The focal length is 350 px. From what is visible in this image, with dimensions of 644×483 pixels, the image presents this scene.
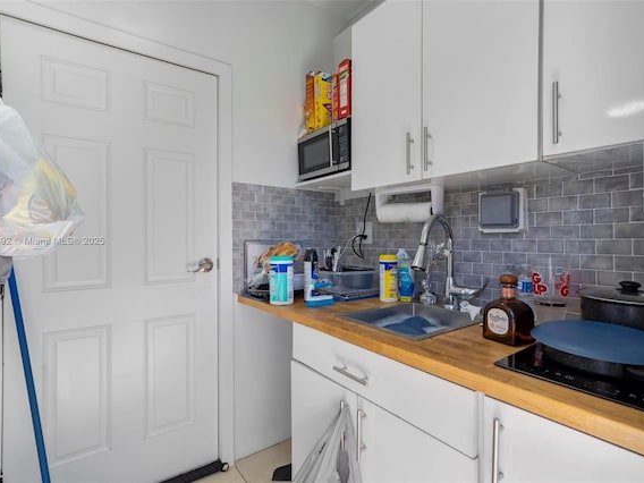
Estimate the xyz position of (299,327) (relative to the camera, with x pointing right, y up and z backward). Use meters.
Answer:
(-0.09, -0.34, -1.36)

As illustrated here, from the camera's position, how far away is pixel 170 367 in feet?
5.32

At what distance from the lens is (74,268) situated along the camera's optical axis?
140 centimetres

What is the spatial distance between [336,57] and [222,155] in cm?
99

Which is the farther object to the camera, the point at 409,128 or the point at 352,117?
the point at 352,117

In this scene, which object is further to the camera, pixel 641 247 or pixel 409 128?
pixel 409 128

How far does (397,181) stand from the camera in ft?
4.44

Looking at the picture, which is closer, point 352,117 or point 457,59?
point 457,59

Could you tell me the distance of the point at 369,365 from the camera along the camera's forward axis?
3.49ft

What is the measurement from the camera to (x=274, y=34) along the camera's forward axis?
189 centimetres

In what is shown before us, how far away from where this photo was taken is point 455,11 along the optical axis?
44.6 inches

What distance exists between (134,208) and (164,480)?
4.13 ft

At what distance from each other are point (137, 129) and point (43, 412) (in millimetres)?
1203

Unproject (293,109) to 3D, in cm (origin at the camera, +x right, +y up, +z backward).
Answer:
(-16, 75, -198)

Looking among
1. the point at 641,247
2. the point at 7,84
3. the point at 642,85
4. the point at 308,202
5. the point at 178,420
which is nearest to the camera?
the point at 642,85

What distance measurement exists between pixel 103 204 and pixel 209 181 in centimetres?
46

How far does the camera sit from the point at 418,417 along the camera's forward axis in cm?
92

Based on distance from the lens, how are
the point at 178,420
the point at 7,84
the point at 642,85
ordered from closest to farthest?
the point at 642,85, the point at 7,84, the point at 178,420

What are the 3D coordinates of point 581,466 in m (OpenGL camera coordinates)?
(0.47, -0.41, -0.63)

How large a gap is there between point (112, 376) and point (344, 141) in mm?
1448

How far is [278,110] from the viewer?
1.92 metres

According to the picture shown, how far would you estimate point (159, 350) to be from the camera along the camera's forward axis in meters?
1.59

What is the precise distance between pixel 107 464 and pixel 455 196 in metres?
1.89
